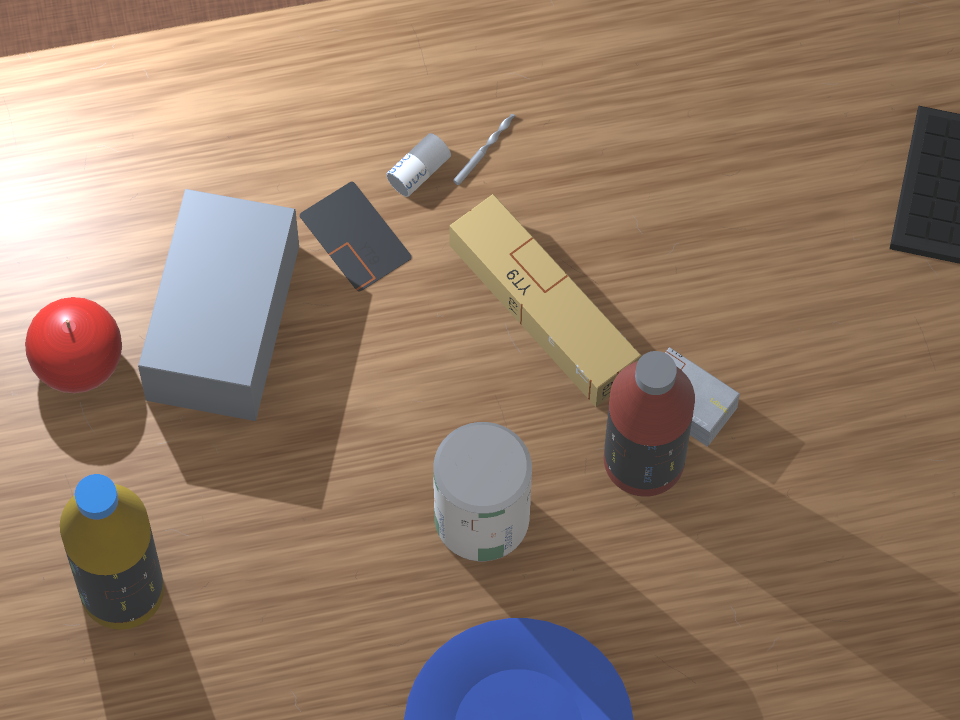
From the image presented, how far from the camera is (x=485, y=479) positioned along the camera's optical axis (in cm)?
243.7

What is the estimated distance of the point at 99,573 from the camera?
2.39 m

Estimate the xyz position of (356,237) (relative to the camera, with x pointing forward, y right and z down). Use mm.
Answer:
(2641, -100, -99)

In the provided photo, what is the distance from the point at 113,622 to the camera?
8.168ft

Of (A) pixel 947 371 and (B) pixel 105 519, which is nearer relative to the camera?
(B) pixel 105 519

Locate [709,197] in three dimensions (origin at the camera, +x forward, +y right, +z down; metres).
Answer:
(2.658, 0.187, -0.132)

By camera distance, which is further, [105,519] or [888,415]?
[888,415]

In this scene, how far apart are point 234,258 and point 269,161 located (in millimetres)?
141

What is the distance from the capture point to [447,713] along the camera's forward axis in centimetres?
247.0

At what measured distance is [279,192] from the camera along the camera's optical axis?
8.721ft

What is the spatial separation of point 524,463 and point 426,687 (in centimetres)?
18.8

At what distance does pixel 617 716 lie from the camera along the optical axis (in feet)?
8.08

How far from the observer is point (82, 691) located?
248.3 cm

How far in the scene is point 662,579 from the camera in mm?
2523

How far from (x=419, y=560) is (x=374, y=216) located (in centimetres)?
30.0

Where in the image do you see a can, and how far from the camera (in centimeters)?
(482, 491), 243.3 centimeters

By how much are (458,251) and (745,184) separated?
0.798 ft
